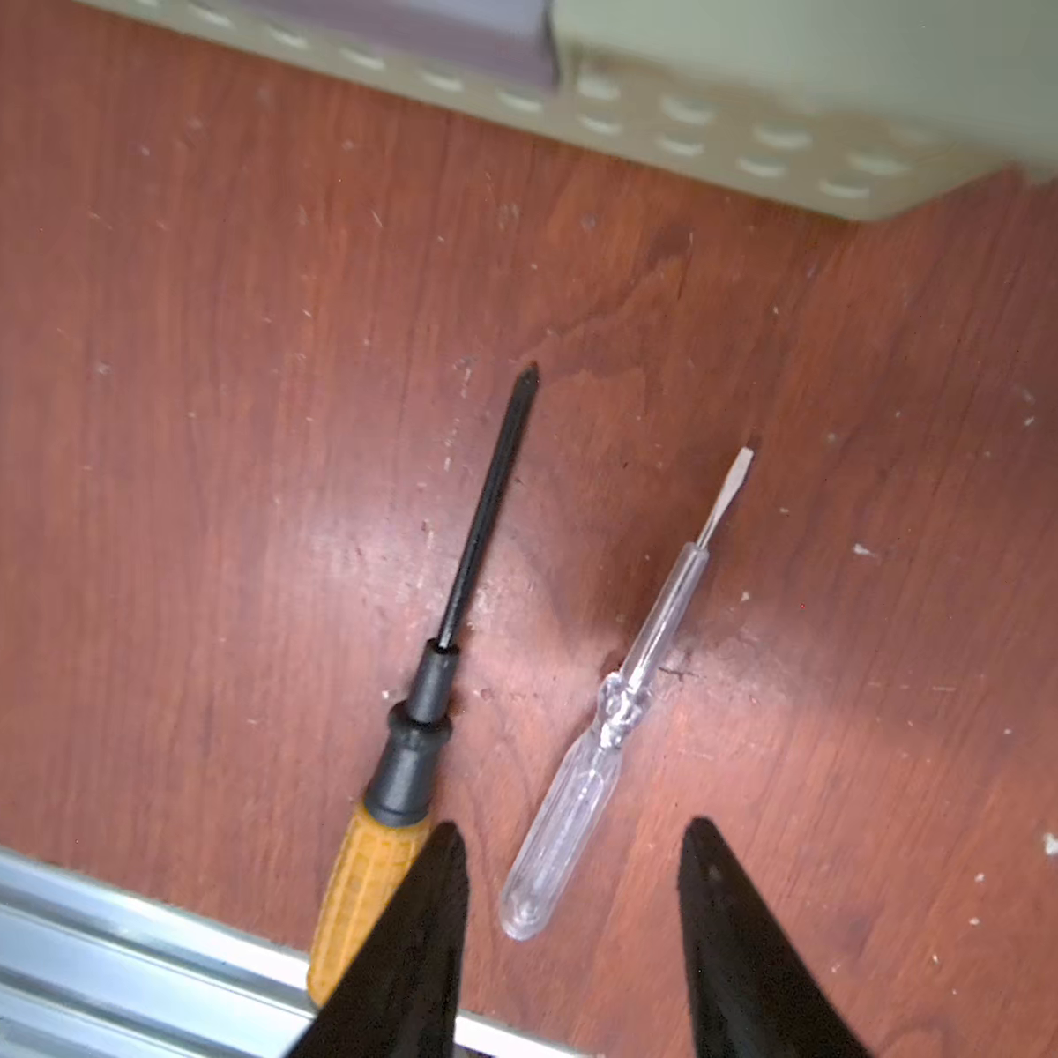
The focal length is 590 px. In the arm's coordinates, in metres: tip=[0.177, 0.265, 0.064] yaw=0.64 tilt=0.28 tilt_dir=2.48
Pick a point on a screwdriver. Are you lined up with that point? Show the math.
Screwdriver: pixel (586, 777)
Where the gripper would land: (603, 701)
Offset right in the image ≈ -0.004 m
Offset up in the image ≈ -0.018 m
Image right, in the arm's axes = (cos(yaw), sin(yaw)) = (cos(0.64), sin(0.64)) = (0.802, 0.597)
Image up, in the arm's axes = (-sin(yaw), cos(yaw)) = (-0.597, 0.802)
Move = offset right × image right + offset up × image up = -0.004 × (0.802, 0.597) + (-0.018) × (-0.597, 0.802) = (0.008, -0.017) m
Target = tip + move = (0.177, 0.265) + (0.008, -0.017) = (0.185, 0.248) m
Distance to move = √(0.008² + (-0.017)²) = 0.019 m
Lined up (within 0.02 m)? 0.019 < 0.02, so yes
